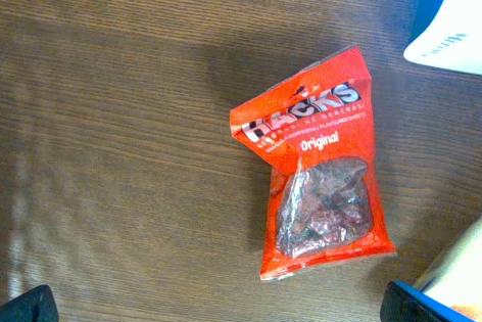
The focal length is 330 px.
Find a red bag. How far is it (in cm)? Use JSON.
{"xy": [305, 126], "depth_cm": 22.3}
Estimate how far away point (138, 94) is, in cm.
28.1
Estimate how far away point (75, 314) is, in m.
0.309
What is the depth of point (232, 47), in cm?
27.1
